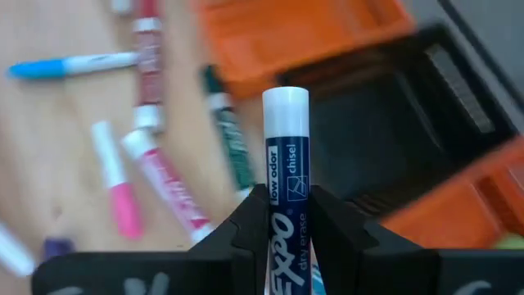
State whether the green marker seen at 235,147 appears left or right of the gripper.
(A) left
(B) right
A
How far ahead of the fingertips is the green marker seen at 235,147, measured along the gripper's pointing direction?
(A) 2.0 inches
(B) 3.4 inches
B
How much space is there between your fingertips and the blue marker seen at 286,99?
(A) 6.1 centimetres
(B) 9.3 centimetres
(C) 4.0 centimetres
C
